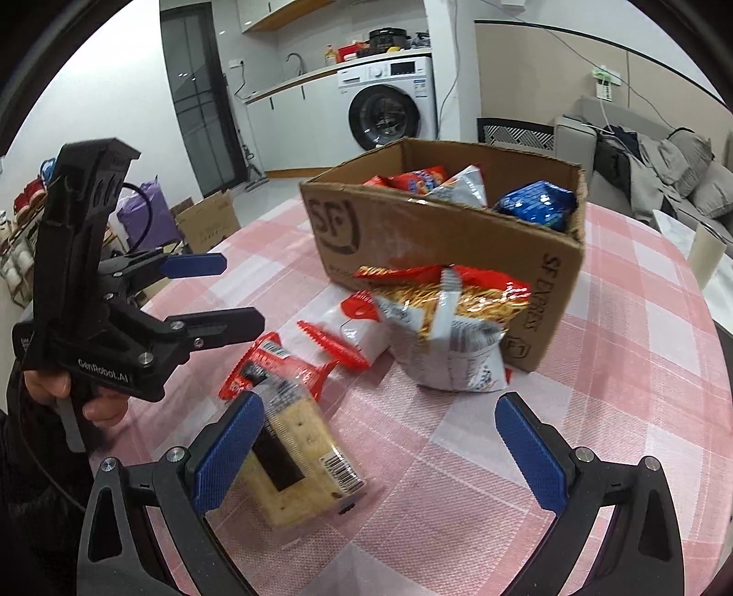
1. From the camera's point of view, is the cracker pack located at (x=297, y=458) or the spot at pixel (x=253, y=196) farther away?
The spot at pixel (x=253, y=196).
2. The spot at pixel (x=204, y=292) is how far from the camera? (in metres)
About 0.343 metres.
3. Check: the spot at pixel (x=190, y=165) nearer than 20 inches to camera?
No.
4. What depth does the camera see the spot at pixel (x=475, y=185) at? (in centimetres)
About 21.6 centimetres.
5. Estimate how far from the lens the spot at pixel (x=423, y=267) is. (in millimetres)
About 153 millimetres.
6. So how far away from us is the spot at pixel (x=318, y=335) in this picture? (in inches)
About 8.7 inches.
